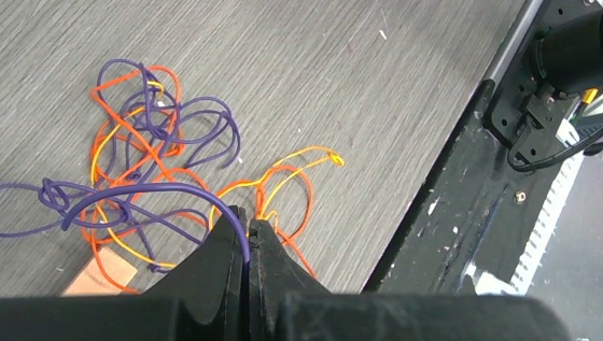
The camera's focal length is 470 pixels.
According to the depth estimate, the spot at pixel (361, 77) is 35.9 centimeters from the camera.
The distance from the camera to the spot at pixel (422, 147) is 38.0 centimeters.
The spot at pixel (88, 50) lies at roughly 26.9 centimeters from the camera.
